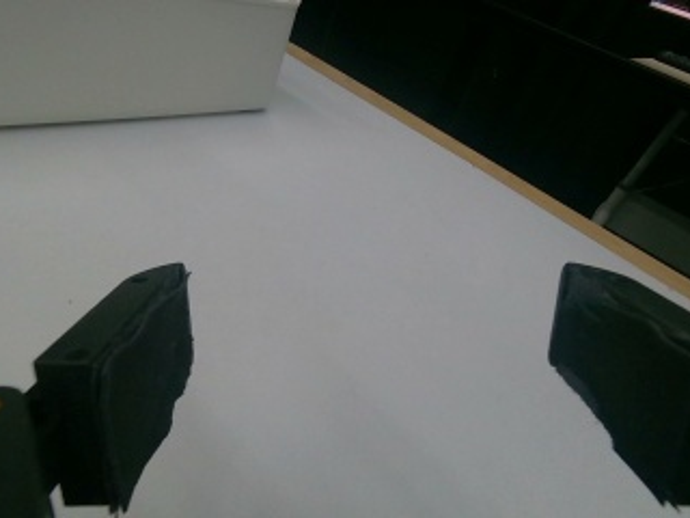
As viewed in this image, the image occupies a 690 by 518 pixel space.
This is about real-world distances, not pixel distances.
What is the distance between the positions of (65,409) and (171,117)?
0.34m

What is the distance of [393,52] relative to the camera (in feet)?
5.20

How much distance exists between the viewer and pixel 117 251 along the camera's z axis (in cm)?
23.5

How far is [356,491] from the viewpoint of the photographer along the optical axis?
0.18 m

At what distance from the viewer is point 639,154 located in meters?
1.54

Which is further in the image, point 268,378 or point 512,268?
point 512,268

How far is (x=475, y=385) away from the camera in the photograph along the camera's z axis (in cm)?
23.8

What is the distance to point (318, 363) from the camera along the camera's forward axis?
21.9cm

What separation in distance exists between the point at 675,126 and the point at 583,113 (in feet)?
1.34

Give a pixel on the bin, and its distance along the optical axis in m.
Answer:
(76, 59), 0.282 m

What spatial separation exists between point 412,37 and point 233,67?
1330 millimetres

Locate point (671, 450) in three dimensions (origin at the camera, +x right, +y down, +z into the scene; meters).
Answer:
(0.047, 0.028, 0.069)

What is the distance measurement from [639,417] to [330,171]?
0.32 metres

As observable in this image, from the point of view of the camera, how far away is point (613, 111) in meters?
1.73

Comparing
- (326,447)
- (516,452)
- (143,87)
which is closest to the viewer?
(326,447)

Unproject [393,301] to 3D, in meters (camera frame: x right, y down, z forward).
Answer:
(0.028, 0.024, 0.271)

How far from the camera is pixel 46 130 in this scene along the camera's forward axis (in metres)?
0.30

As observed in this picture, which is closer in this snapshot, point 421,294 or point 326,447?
point 326,447
